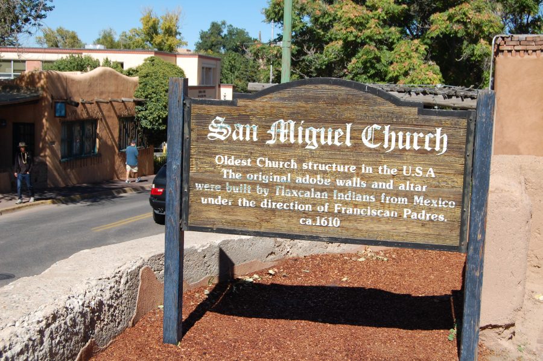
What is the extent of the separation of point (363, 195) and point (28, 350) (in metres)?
2.74

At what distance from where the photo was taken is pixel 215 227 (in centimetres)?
514

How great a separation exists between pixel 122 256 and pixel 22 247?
7.50 meters

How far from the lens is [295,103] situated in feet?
16.2

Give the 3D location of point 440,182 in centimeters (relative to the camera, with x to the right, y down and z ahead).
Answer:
(136, 2, 470)

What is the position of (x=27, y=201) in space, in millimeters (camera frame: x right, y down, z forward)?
(-7442, 653, 17906)

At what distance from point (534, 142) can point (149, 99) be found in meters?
20.6

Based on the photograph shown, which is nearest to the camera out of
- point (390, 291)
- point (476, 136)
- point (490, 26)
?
point (476, 136)

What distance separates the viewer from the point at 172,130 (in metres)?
5.03

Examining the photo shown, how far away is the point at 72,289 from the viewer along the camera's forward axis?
449 centimetres

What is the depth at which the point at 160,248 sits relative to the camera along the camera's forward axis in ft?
19.0

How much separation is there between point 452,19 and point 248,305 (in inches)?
762

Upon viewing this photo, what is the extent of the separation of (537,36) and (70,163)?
17228 mm

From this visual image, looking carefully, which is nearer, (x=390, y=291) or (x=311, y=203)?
(x=311, y=203)

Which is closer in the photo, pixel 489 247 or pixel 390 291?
pixel 489 247

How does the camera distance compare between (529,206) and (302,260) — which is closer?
(529,206)

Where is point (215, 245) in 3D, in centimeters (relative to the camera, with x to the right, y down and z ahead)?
(-62, 71, 641)

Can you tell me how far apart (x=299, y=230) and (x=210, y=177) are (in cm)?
90

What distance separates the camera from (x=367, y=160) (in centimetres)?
482

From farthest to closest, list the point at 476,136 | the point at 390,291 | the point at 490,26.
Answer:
the point at 490,26 > the point at 390,291 > the point at 476,136

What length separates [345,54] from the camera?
76.5 feet

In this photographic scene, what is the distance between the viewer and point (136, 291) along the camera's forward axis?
532 centimetres

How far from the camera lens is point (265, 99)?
4977 millimetres
